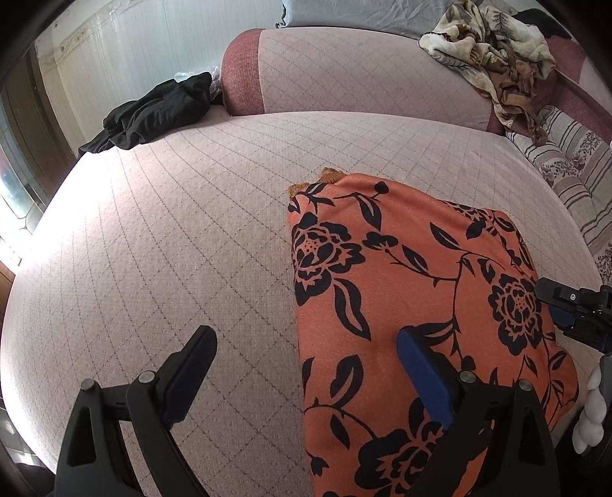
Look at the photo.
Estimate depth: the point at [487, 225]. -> 17.4 cm.
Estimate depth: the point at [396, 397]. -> 9.5 cm.
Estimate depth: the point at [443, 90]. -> 39.2 cm.
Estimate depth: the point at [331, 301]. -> 13.3 cm.
